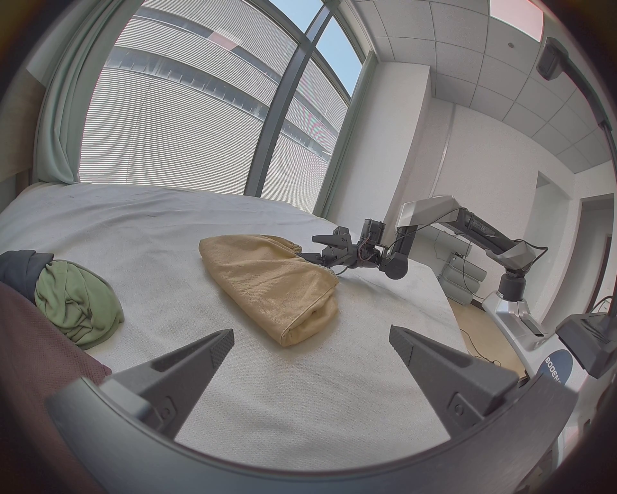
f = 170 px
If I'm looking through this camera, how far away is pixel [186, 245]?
0.31 m
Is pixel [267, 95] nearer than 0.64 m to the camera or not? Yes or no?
No
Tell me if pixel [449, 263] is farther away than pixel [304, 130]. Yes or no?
Yes
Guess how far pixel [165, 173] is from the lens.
0.81 m
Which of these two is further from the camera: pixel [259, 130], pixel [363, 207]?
Pixel [363, 207]
